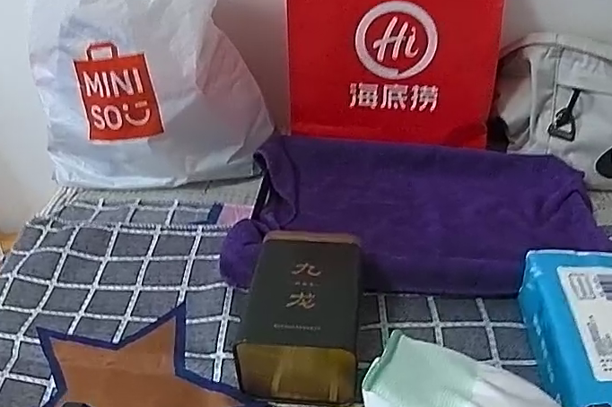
If I nudge the brown paper star @ column 134, row 400 closer to the blue tissue pack @ column 600, row 337, which way does it travel in the photo, left or right?
right
Assuming x increases rightward, does the white Miniso plastic bag @ column 134, row 50 have a smaller x-coordinate than the image's centre pixel?
yes
Which arrow key, left or right, moves a cursor on this image from the blue tissue pack @ column 600, row 337 toward the brown paper star @ column 134, row 400?
left
Should the camera swing left or right to carry the white Miniso plastic bag @ column 134, row 50 away from the centre of the view?
right
